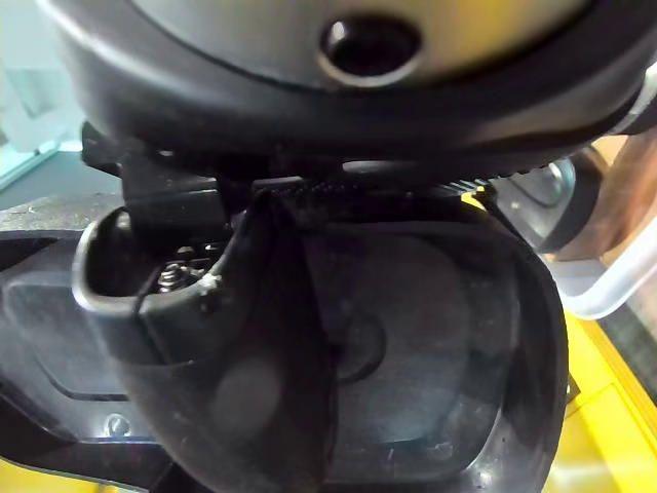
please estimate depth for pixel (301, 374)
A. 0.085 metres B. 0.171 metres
A.
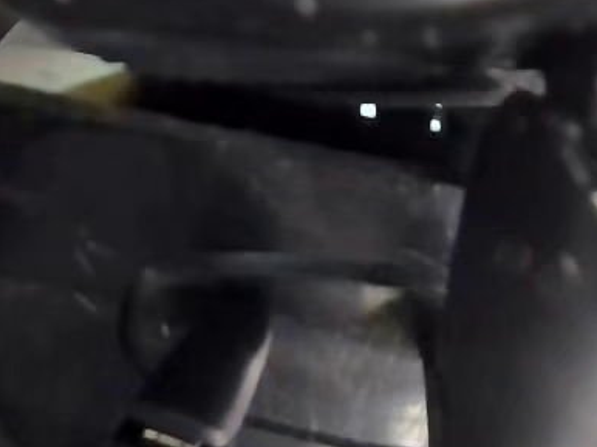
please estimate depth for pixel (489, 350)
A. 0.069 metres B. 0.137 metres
A.
